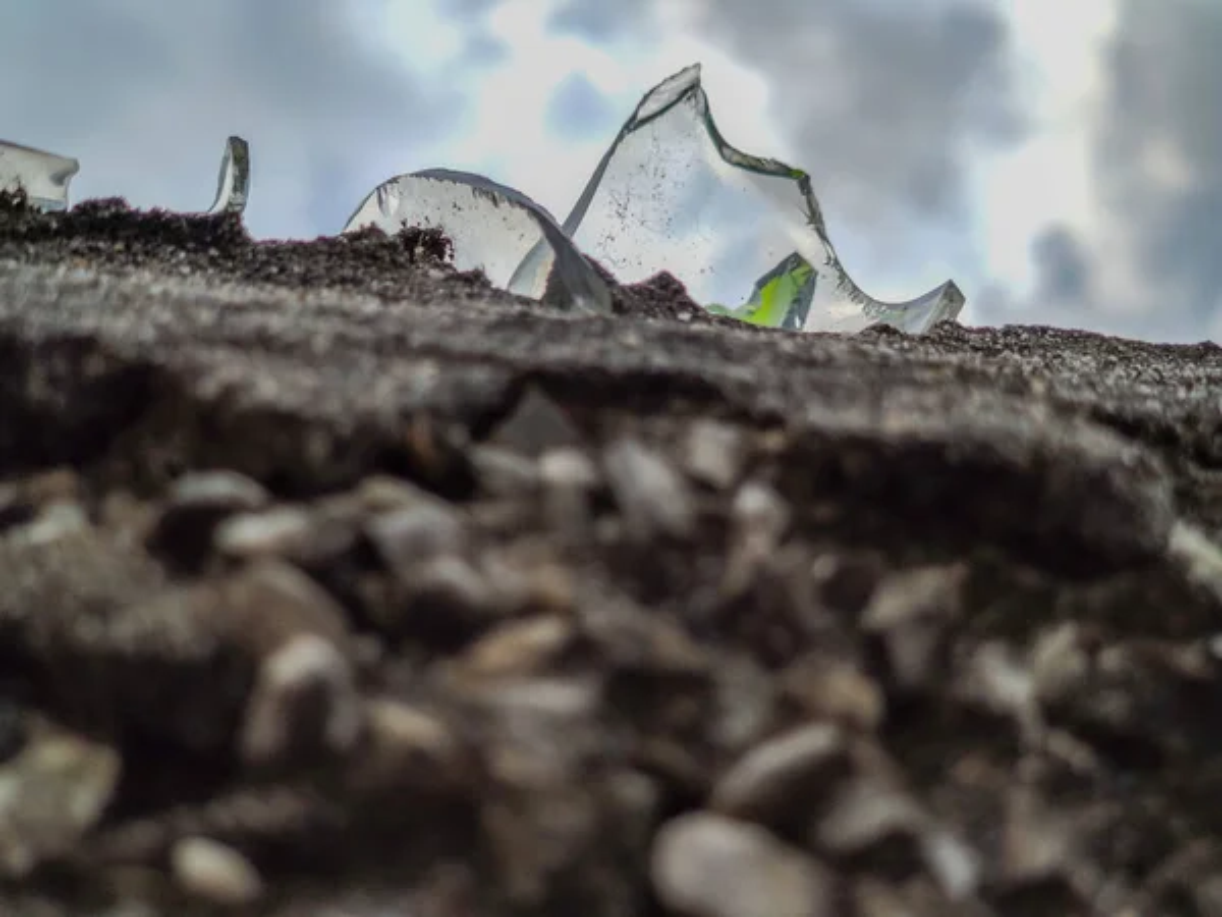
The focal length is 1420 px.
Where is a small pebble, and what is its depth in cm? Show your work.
Location: (648, 492)
Edge pixels: (614, 443), (683, 536)
Size in pixels = √((683 - 614)² + (536 - 443)²) = 116 px
True size ≈ 1.9 cm
Depth = focal length × true size / size in pixels = 1420 × 1.9 / 116 = 23.3 cm
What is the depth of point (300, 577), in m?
0.22
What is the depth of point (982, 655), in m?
0.23
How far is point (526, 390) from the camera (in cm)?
24.2
